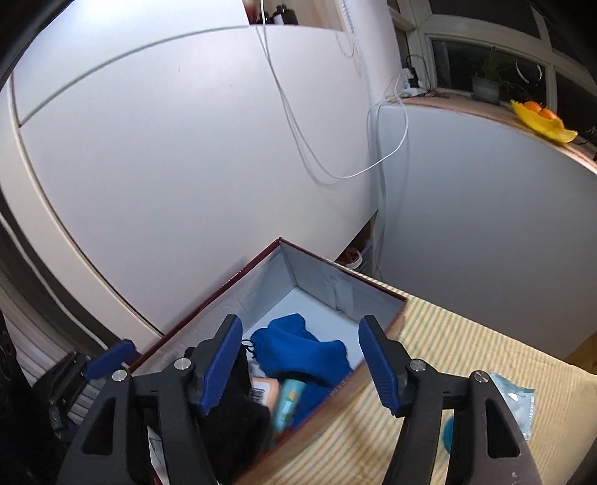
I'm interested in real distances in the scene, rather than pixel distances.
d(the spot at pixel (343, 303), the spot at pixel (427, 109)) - 46.2 cm.
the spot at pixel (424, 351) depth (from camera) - 23.9 cm.
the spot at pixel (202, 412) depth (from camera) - 5.8 cm.
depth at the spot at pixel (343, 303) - 28.9 cm.
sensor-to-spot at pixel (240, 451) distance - 12.1 cm.
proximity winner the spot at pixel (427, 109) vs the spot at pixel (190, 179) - The spot at pixel (190, 179).
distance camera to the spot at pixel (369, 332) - 9.7 cm.
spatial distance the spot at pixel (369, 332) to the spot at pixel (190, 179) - 23.9 cm.
